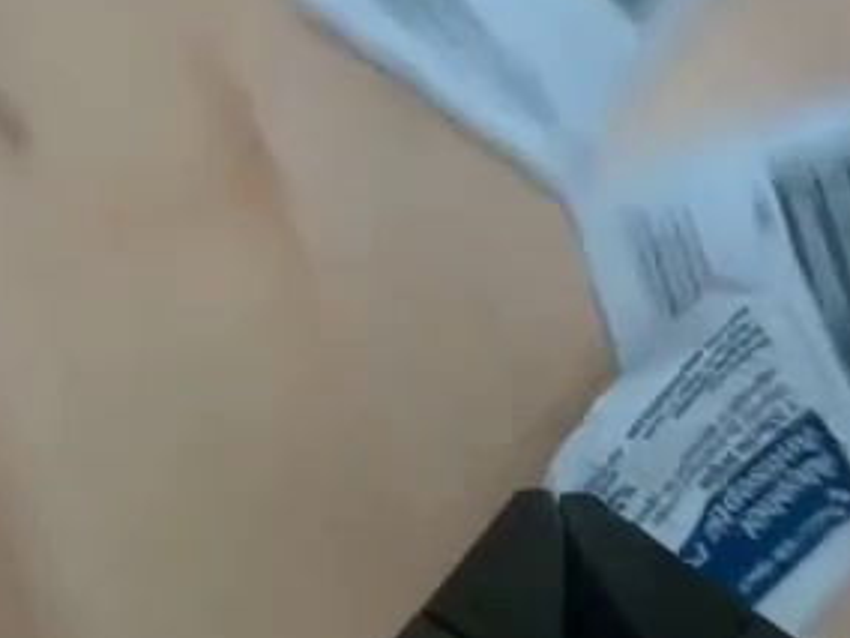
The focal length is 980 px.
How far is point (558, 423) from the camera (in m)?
0.134
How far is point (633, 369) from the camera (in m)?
0.134
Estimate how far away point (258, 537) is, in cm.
13.3
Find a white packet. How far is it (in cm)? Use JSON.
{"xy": [734, 447], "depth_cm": 13.4}
